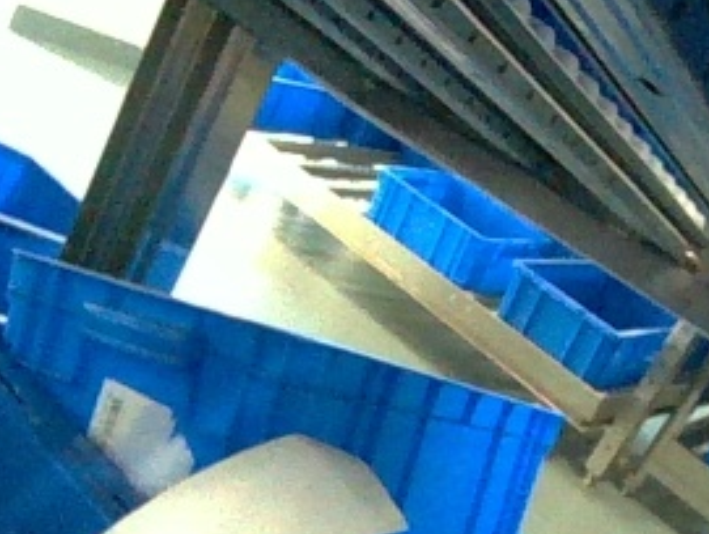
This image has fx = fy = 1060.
Operator: Work out which of the surface at [691, 90] and the surface at [51, 276] is closer to the camera. Use a full sentence.
Robot: Between the surface at [691, 90] and the surface at [51, 276], the one that comes first in depth is the surface at [691, 90].
Operator: I need to know: is the surface at [699, 323] over 100 cm from the camera?
Robot: No
Operator: what depth is the surface at [443, 503] at
Use a full sentence.
Robot: The surface at [443, 503] lies at roughly 81.5 cm from the camera.
Operator: From the camera's point of view, which is nearer: the surface at [260, 85] or the surface at [315, 451]? Use a full sentence.
Robot: Looking at the surface at [260, 85] and the surface at [315, 451], what sits nearer the lens is the surface at [315, 451].
Operator: If I'm looking through this camera, how far away is the surface at [650, 69]? Use a full sentence.
Robot: The surface at [650, 69] appears at a camera distance of 35.5 cm.
